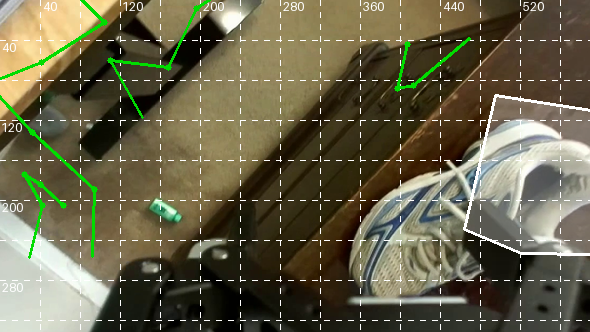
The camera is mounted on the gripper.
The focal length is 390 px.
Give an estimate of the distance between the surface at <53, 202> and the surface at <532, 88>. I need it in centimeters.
126.4

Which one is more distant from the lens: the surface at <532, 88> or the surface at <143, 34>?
surface at <143, 34>

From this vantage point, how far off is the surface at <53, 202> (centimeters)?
118.5

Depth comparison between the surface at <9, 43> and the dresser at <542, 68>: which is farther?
dresser at <542, 68>

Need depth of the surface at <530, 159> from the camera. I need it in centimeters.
37.5

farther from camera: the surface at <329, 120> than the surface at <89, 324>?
No.

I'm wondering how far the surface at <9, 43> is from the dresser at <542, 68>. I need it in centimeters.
54.3

